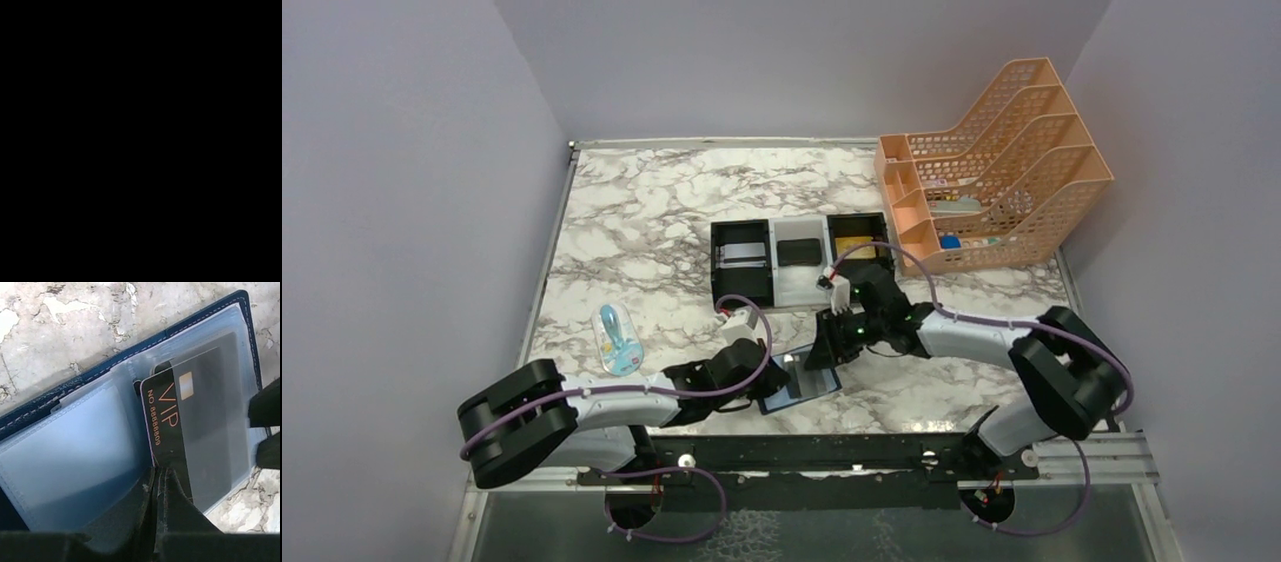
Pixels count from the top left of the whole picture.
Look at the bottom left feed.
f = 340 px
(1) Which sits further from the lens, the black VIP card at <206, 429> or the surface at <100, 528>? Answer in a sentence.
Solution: Seen from the camera, of the surface at <100, 528> and the black VIP card at <206, 429> the further one is the black VIP card at <206, 429>.
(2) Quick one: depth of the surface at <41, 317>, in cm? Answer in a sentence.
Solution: The surface at <41, 317> lies at roughly 12.9 cm from the camera.
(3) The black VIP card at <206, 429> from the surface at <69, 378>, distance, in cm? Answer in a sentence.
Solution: As the crow flies, the black VIP card at <206, 429> to the surface at <69, 378> is 7.0 cm.
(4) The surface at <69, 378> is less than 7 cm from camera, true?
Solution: Nope.
